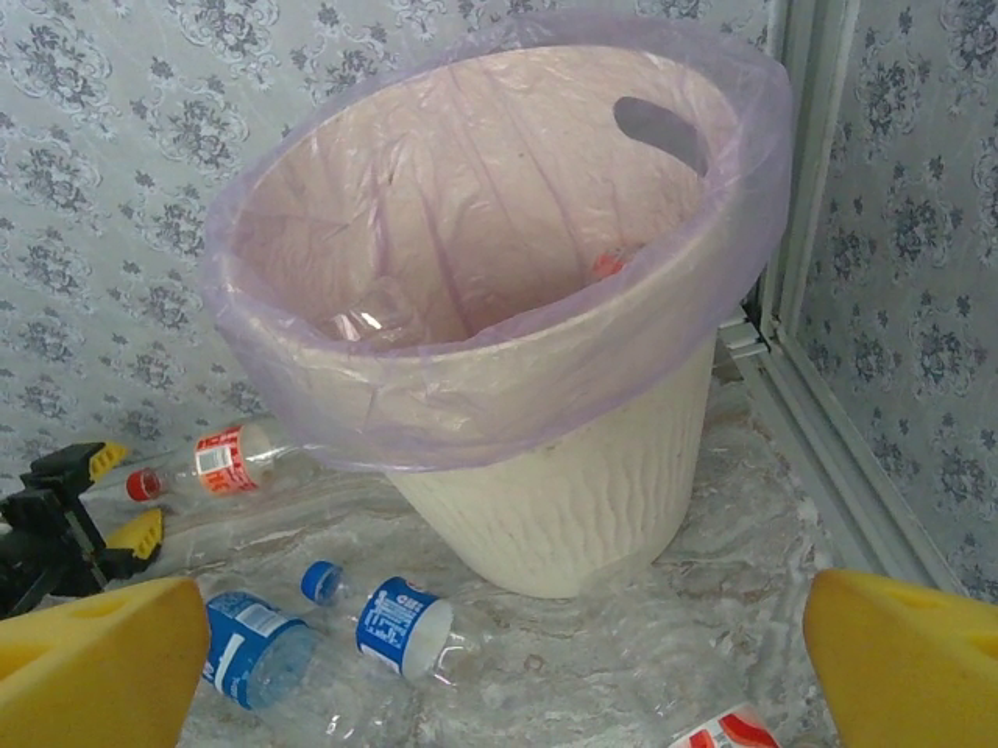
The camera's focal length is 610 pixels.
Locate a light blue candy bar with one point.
not found
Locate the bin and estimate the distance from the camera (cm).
(548, 486), 30.8 cm
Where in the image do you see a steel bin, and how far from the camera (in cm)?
steel bin not found
